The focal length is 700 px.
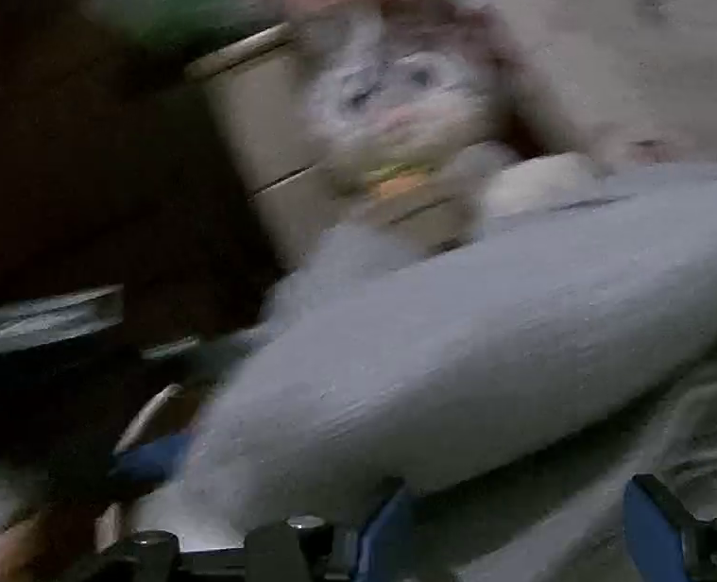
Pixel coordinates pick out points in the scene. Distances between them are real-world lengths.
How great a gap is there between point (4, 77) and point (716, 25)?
0.61 meters

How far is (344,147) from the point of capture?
71.8cm

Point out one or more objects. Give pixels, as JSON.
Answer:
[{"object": "grey garment", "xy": [517, 322]}]

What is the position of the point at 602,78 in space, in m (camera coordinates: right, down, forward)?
(0.219, -0.201, 0.614)

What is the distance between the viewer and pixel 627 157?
23.77 inches

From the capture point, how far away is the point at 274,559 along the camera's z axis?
0.09m

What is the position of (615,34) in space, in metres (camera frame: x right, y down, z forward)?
(0.220, -0.234, 0.579)

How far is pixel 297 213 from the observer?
0.82 m

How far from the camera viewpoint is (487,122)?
674 millimetres

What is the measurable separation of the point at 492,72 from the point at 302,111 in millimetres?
221

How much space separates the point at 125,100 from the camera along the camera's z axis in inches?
26.61

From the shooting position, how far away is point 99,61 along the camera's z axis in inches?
25.60

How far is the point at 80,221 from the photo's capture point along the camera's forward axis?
25.56 inches
